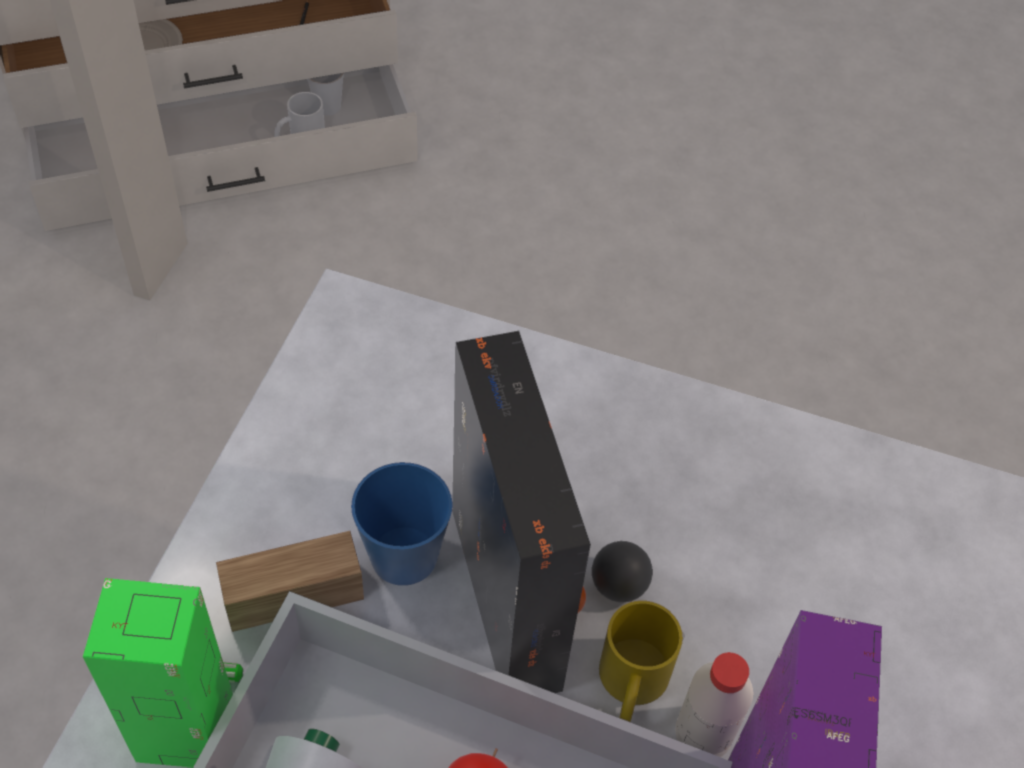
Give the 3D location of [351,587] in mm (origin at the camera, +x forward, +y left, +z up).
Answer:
(1228, 146, -185)

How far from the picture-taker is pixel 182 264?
251.7cm

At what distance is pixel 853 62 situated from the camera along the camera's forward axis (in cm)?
293.4

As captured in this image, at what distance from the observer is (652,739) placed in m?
1.11

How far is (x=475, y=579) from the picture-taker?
1.24 meters

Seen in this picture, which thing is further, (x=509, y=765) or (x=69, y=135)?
(x=69, y=135)

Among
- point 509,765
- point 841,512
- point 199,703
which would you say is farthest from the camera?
point 841,512

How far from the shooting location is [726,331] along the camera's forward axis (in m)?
2.48

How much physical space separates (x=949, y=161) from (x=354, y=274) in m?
1.24

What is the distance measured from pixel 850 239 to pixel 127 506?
56.47 inches

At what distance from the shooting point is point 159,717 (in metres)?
1.07

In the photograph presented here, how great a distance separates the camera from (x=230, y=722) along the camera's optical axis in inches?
43.56

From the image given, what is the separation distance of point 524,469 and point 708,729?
28.8 centimetres

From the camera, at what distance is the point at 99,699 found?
118.8cm

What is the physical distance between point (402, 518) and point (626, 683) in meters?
0.27

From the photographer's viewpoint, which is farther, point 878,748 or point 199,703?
point 878,748

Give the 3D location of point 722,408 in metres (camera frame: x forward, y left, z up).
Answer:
(1.401, -0.218, -0.025)
